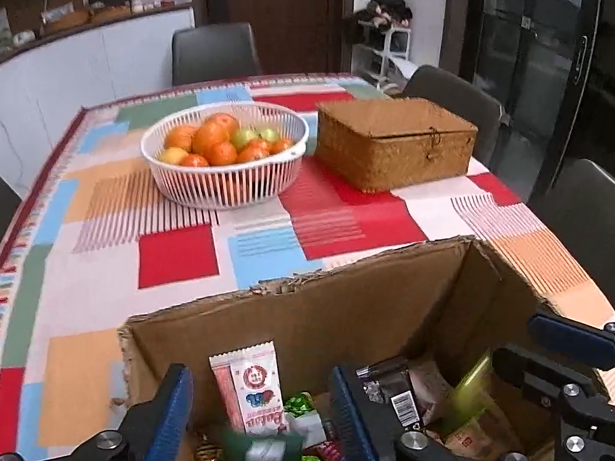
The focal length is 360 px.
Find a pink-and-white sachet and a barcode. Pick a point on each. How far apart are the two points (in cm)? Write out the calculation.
Pink-and-white sachet: pixel (251, 393), depth ≈ 20.9 cm
Barcode: pixel (400, 399), depth ≈ 22.9 cm
Gap in the image plane ≈ 10.4 cm
Depth gap = 22.9 − 20.9 = 2.0 cm
Straight-line distance = √(gap in the image plane² + depth gap²) = √(10.4² + 2.0²) = 10.6 cm
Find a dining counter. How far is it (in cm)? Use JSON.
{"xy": [178, 259], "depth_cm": 42.5}
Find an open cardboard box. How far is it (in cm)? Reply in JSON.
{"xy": [324, 305], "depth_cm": 20.6}
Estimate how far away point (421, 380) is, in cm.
26.1
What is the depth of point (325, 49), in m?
2.037
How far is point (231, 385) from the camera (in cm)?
20.9
